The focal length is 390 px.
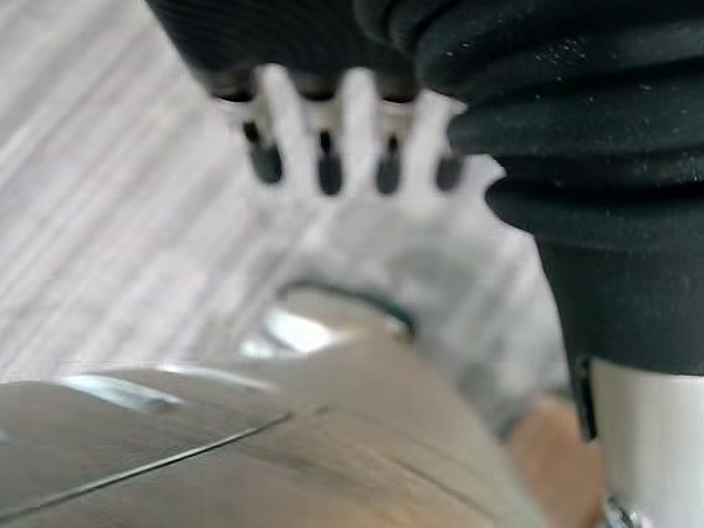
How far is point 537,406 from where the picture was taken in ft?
1.80

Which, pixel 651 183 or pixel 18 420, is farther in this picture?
pixel 18 420

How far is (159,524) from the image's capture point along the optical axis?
85mm

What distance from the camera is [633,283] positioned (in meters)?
0.07

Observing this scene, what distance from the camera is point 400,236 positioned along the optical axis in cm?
55.1

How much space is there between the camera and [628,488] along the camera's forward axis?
0.305 feet

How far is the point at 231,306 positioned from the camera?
20.32 inches

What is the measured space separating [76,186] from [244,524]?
0.56 metres

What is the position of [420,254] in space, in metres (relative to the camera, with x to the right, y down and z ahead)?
(0.097, -0.012, 0.552)

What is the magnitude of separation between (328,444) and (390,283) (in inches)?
17.43

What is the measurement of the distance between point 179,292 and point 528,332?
48.4 centimetres

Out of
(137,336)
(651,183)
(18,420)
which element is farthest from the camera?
(137,336)

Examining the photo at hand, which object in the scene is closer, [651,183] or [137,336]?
[651,183]

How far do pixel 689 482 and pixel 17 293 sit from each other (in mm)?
651

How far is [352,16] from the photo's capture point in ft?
0.28

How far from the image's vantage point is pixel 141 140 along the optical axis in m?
0.53

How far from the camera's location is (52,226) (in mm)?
506

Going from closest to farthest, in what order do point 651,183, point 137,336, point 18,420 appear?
point 651,183
point 18,420
point 137,336

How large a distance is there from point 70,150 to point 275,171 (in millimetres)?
486

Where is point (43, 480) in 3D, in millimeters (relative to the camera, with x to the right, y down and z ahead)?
(-56, 39, 68)

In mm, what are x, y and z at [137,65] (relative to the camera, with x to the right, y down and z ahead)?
(-299, -276, 540)

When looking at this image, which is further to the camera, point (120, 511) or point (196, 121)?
point (196, 121)

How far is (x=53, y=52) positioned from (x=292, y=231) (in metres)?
0.41
